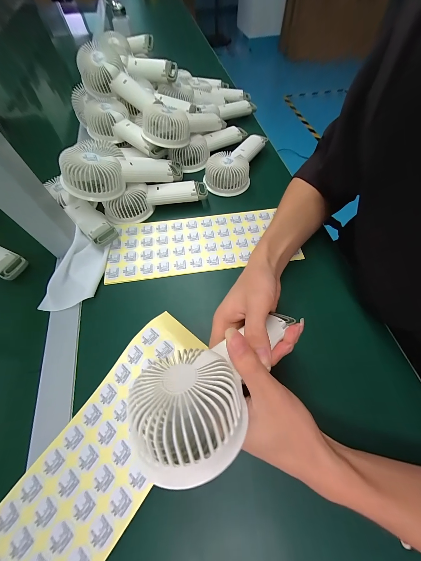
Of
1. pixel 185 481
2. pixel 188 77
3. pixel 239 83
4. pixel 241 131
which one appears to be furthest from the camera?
pixel 239 83

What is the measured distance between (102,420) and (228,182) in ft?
1.314

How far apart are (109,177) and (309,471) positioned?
410 millimetres

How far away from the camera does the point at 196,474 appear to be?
0.414ft

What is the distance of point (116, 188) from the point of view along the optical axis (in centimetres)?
32.8

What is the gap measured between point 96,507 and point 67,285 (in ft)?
0.821

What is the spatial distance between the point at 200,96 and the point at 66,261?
0.486 metres

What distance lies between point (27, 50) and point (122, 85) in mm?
1168

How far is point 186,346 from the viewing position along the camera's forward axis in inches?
9.49

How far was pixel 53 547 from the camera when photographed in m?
0.184

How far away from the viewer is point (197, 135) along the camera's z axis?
42.6 centimetres

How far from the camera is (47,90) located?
4.063 feet

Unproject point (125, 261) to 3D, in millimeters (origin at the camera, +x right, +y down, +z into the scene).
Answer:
(-132, -29, 326)

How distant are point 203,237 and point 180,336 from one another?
0.566 ft

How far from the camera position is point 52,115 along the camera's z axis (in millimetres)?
1353

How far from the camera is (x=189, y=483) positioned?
0.125 m

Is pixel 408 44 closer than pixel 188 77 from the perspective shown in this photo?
Yes

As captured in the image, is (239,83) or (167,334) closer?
(167,334)

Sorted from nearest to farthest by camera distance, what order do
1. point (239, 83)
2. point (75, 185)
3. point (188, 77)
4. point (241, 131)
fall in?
point (75, 185), point (241, 131), point (188, 77), point (239, 83)

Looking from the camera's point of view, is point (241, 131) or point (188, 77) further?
point (188, 77)

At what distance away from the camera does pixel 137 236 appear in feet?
1.156

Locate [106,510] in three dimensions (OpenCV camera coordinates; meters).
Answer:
(-0.096, 0.212, 0.193)

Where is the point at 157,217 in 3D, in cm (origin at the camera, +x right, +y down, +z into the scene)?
(-9.9, -11.7, 38.7)
